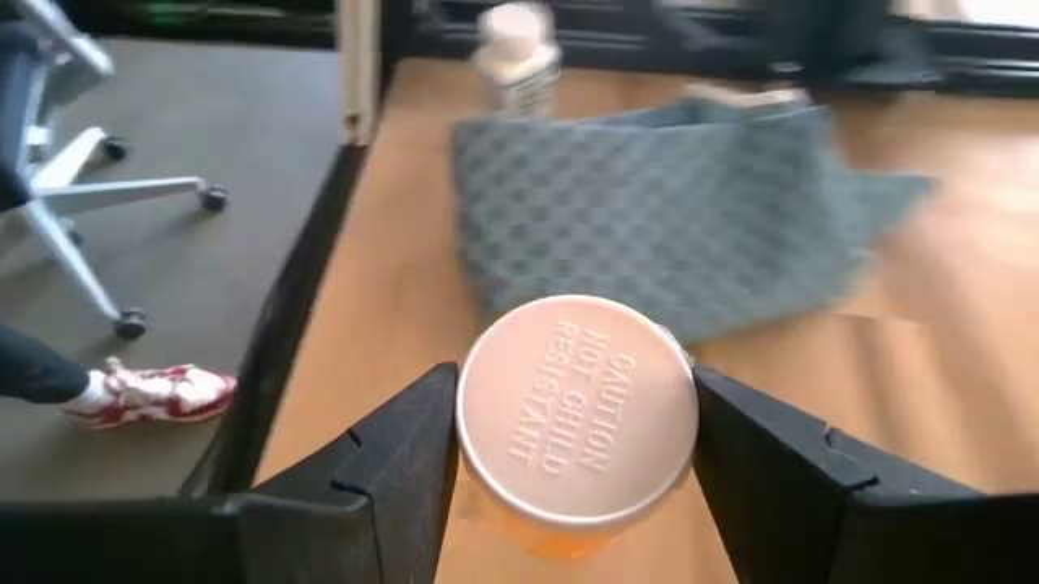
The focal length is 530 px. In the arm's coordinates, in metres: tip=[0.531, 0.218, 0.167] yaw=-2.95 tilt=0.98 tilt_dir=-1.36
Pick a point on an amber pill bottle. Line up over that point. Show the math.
Amber pill bottle: pixel (578, 425)
Going straight down, the gripper lands at: (578, 382)
Gap right in the picture ≈ -0.002 m
Gap up in the picture ≈ -0.014 m
Picture right, in the arm's axes = (cos(yaw), sin(yaw)) = (cos(-2.95), sin(-2.95)) = (-0.982, -0.190)
Picture up, in the arm's axes = (-sin(yaw), cos(yaw)) = (0.190, -0.982)
Move = gap right × picture right + gap up × picture up = -0.002 × (-0.982, -0.190) + (-0.014) × (0.190, -0.982) = (-0.001, 0.014) m
New position = tip + move = (0.531, 0.218) + (-0.001, 0.014) = (0.530, 0.232) m
Distance to move = √((-0.001)² + 0.014²) = 0.014 m
Lined up to begin with (within 0.02 m)? 0.014 < 0.02, so yes
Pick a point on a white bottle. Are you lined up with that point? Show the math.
White bottle: pixel (520, 47)
Going straight down, the gripper lands at: (578, 382)
Gap right in the picture ≈ -0.019 m
Gap up in the picture ≈ 0.265 m
Picture right, in the arm's axes = (cos(yaw), sin(yaw)) = (cos(-2.95), sin(-2.95)) = (-0.982, -0.190)
Picture up, in the arm's axes = (-sin(yaw), cos(yaw)) = (0.190, -0.982)
Move = gap right × picture right + gap up × picture up = -0.019 × (-0.982, -0.190) + 0.265 × (0.190, -0.982) = (0.069, -0.257) m
New position = tip + move = (0.531, 0.218) + (0.069, -0.257) = (0.600, -0.039) m
Distance to move = √(0.069² + (-0.257)²) = 0.266 m
Lined up (within 0.02 m)? 0.266 ≥ 0.02, so no
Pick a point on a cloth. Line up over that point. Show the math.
Cloth: pixel (666, 211)
Going straight down, the gripper lands at: (578, 382)
Gap right in the picture ≈ 0.061 m
Gap up in the picture ≈ 0.159 m
Picture right, in the arm's axes = (cos(yaw), sin(yaw)) = (cos(-2.95), sin(-2.95)) = (-0.982, -0.190)
Picture up, in the arm's axes = (-sin(yaw), cos(yaw)) = (0.190, -0.982)
Move = gap right × picture right + gap up × picture up = 0.061 × (-0.982, -0.190) + 0.159 × (0.190, -0.982) = (-0.030, -0.168) m
New position = tip + move = (0.531, 0.218) + (-0.030, -0.168) = (0.501, 0.050) m
Distance to move = √((-0.030)² + (-0.168)²) = 0.171 m
Lined up to begin with (within 0.02 m)? 0.171 ≥ 0.02, so no
